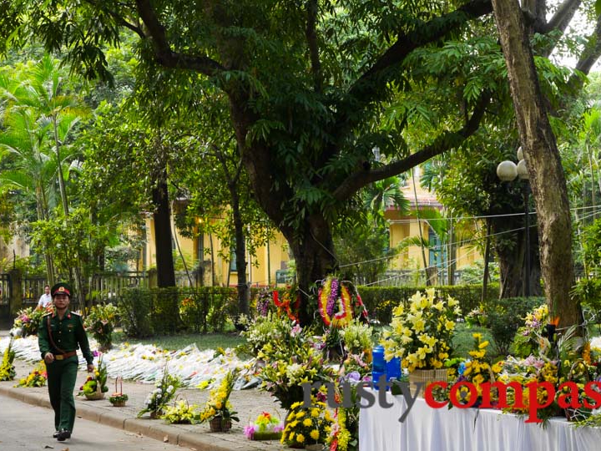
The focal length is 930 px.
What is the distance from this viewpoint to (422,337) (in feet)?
25.3

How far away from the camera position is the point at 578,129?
74.8 feet

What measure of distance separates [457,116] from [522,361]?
1175 cm

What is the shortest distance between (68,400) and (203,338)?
13.6 meters

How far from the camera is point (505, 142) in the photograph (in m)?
22.7

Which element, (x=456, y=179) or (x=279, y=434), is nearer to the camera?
(x=279, y=434)

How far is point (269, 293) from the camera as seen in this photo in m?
19.6

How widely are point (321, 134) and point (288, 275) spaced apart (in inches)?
809

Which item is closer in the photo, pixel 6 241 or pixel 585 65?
pixel 585 65

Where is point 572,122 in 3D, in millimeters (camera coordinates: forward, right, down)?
(21236, 6255, -2373)

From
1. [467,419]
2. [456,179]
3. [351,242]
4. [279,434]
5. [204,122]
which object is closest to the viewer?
[467,419]

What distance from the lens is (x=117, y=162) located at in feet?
86.0

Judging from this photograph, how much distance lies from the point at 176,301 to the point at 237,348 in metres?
11.3

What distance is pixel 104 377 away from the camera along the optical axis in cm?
1517

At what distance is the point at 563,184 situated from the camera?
8.87 metres

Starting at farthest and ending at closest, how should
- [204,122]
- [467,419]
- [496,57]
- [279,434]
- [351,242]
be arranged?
[351,242], [204,122], [496,57], [279,434], [467,419]

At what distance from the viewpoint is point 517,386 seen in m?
6.55

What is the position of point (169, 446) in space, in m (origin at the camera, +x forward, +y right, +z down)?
(10.90, -1.54, 2.60)

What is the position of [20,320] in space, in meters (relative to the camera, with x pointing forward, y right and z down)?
(25.06, -7.56, 2.56)

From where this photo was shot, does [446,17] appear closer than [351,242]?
Yes

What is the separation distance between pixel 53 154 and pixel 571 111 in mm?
16744

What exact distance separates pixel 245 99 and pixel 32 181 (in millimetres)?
16573

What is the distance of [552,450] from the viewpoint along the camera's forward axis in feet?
20.5
